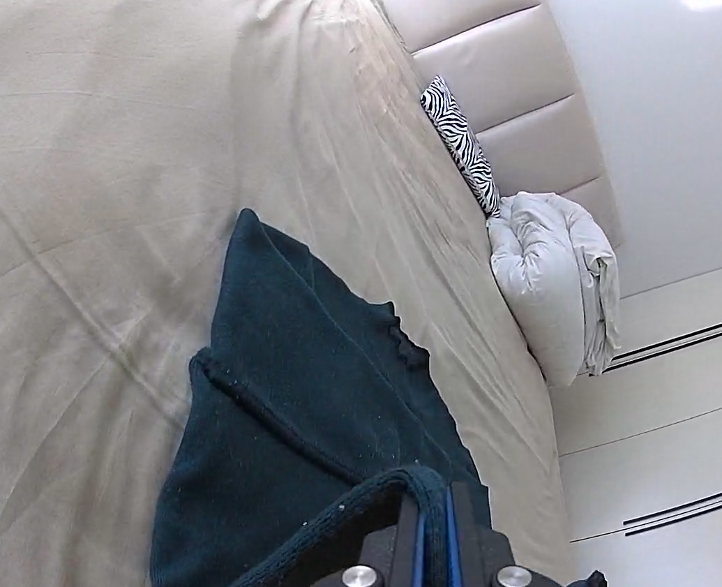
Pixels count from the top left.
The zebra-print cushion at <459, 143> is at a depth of 1.511 metres.
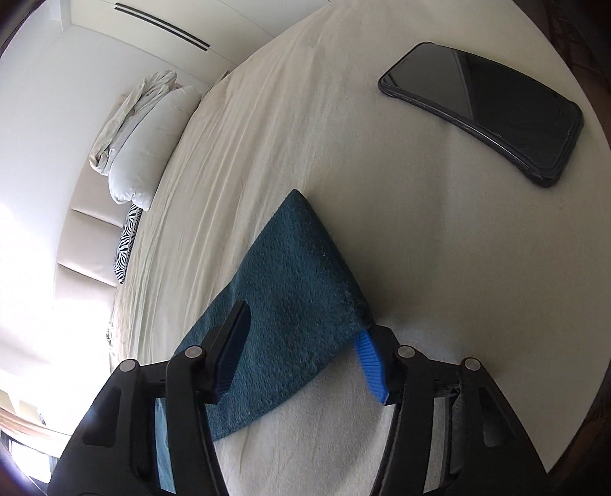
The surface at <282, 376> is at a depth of 0.111 metres.
